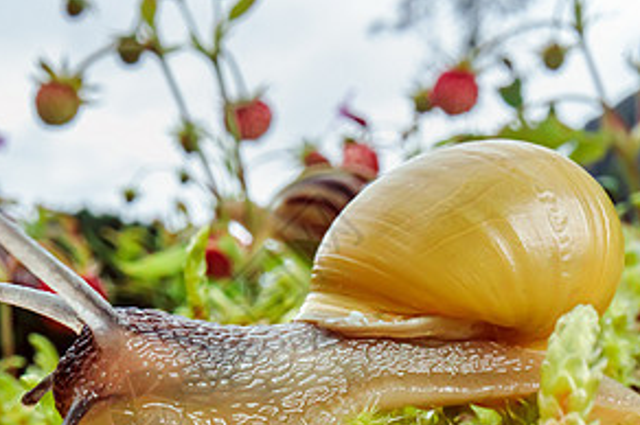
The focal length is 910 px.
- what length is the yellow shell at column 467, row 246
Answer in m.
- 0.020 m
